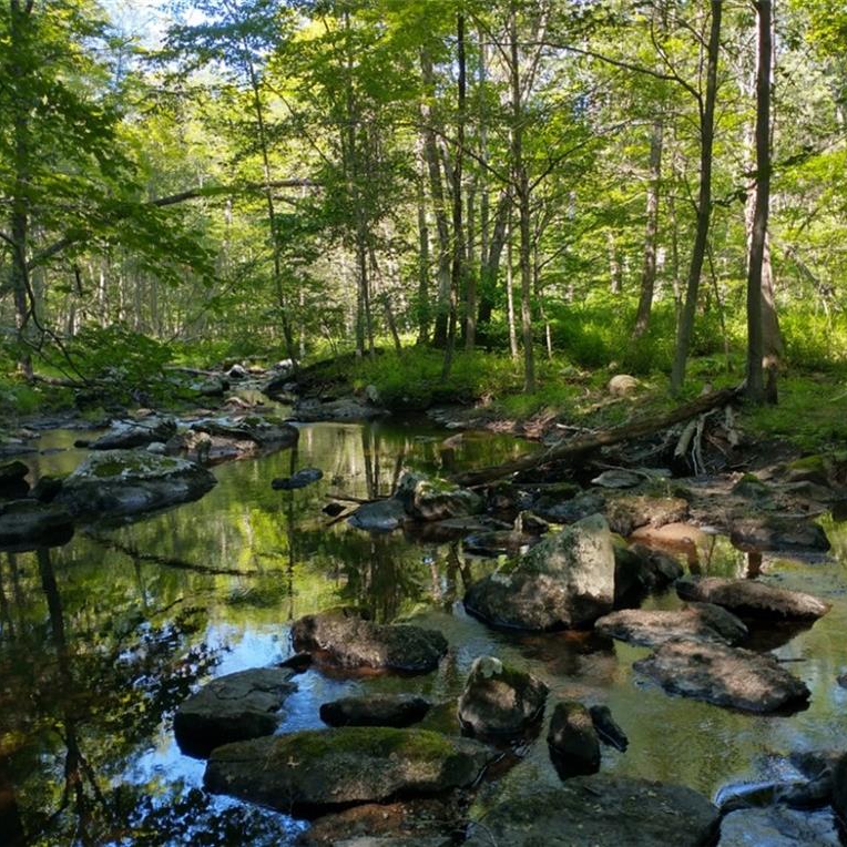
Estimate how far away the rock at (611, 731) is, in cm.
494.3
